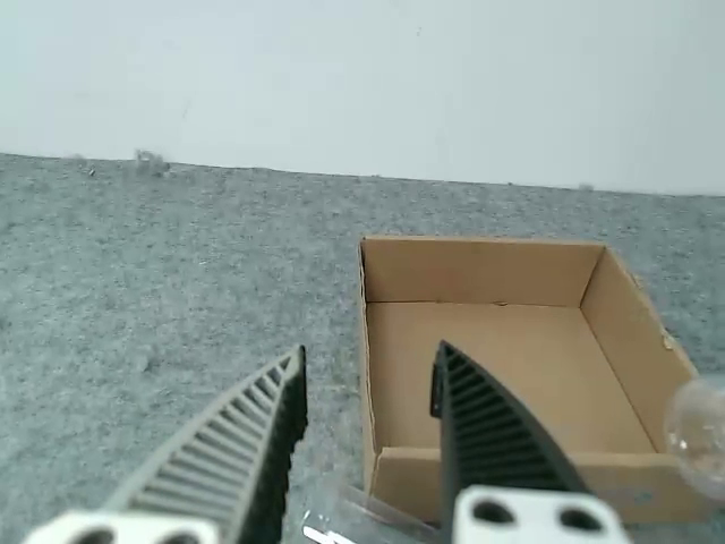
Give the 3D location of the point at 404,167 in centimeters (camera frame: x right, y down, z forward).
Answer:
(4.8, -12.4, 56.9)

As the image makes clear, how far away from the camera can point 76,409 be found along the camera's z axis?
348 mm

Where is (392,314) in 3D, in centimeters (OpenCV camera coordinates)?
(2.5, 3.0, 42.3)

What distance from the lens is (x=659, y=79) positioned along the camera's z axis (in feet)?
1.62

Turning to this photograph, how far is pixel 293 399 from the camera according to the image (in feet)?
0.39

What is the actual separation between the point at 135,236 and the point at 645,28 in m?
0.52

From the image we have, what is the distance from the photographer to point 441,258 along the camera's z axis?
40.6 cm

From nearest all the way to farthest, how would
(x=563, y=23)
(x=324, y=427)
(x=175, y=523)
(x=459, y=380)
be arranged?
(x=175, y=523) → (x=459, y=380) → (x=324, y=427) → (x=563, y=23)

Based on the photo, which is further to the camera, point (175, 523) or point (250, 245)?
point (250, 245)

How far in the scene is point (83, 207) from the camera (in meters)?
0.52

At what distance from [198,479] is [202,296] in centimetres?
36.5

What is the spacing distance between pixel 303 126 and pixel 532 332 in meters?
0.32

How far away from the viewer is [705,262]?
47.8 centimetres

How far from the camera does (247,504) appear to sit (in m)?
0.08

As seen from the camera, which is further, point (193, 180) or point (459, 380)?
point (193, 180)

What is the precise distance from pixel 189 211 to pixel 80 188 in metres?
0.12

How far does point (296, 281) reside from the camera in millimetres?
447

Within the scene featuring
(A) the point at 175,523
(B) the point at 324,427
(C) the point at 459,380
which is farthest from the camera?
(B) the point at 324,427

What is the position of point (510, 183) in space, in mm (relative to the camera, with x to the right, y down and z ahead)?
(166, -107, 571)

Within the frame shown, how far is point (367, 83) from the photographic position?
20.27 inches

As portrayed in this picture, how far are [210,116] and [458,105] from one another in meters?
0.26

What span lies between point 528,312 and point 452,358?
0.33 metres

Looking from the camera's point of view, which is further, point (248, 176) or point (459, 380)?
point (248, 176)
